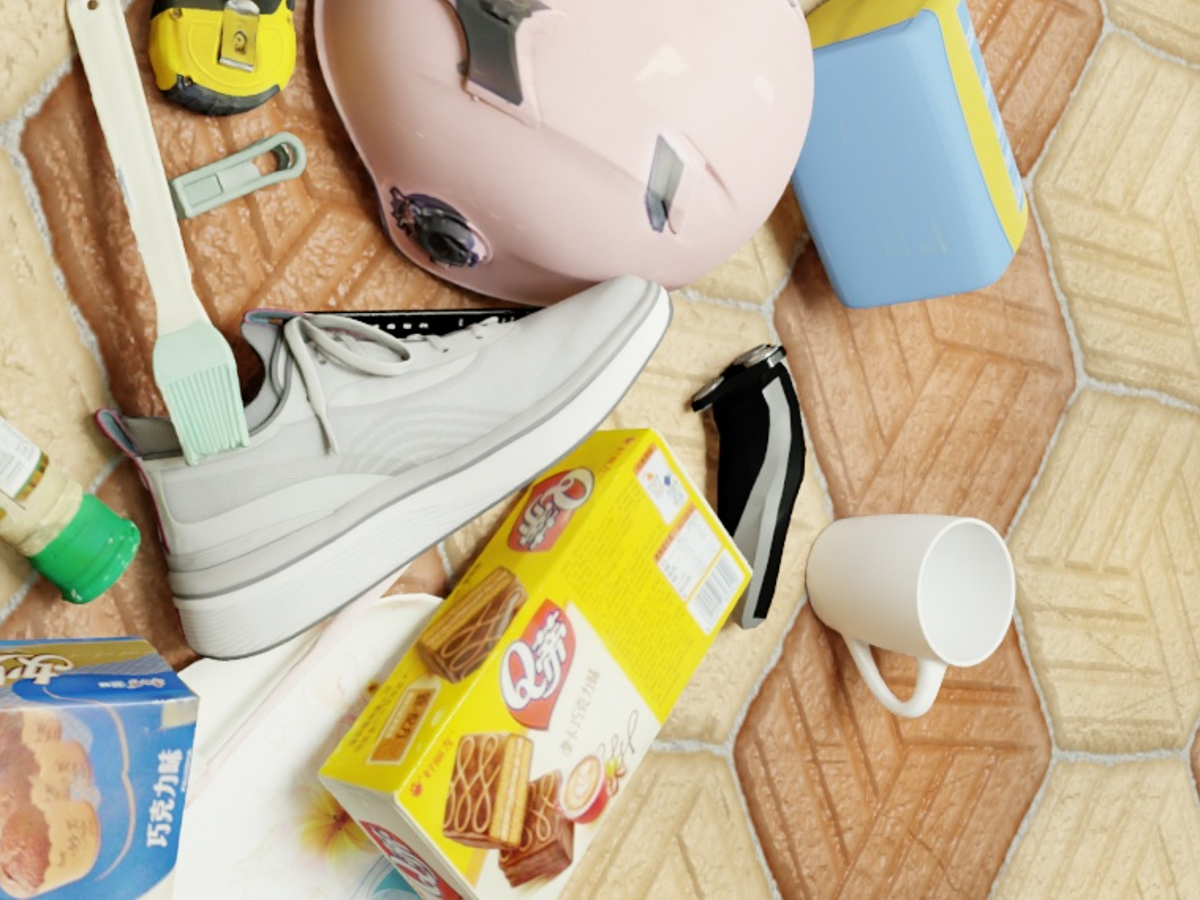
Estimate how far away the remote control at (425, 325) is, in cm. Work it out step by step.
Edges: (309, 315), (540, 310)
Actual size across the line of sight ~ 11.1 cm
Size in the image = sqrt((540 - 309)**2 + (315 - 310)**2) = 231 px
Focal length ~ 1450 px
Depth = focal length * actual size / size in the image = 1450 * 11.1 / 231 = 69.7 cm
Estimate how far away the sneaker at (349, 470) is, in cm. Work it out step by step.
Edges: (173, 605), (665, 288)
Actual size across the line of sight ~ 26.1 cm
Size in the image = sqrt((665 - 173)**2 + (605 - 288)**2) = 585 px
Depth = focal length * actual size / size in the image = 1450 * 26.1 / 585 = 64.7 cm
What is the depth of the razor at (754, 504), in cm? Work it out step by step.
Edges: (716, 376), (766, 618)
Actual size across the line of sight ~ 13.6 cm
Size in the image = sqrt((766 - 716)**2 + (618 - 376)**2) = 247 px
Depth = focal length * actual size / size in the image = 1450 * 13.6 / 247 = 79.8 cm
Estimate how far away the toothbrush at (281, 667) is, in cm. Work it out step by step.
Edges: (403, 567), (187, 795)
Actual size across the line of sight ~ 14.2 cm
Size in the image = sqrt((403 - 187)**2 + (795 - 567)**2) = 314 px
Depth = focal length * actual size / size in the image = 1450 * 14.2 / 314 = 65.6 cm
